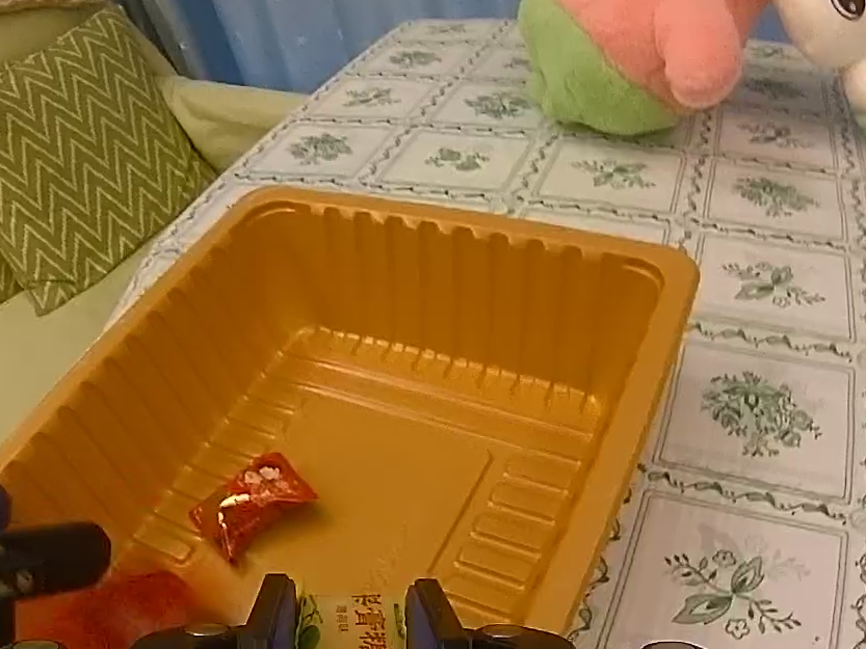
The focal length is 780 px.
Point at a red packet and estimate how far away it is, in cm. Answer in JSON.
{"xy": [268, 487], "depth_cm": 30.1}
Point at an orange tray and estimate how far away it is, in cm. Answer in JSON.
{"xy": [458, 379], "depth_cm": 34.6}
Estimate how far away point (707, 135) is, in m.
0.453
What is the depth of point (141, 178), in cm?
114.0
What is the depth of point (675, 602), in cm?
25.1
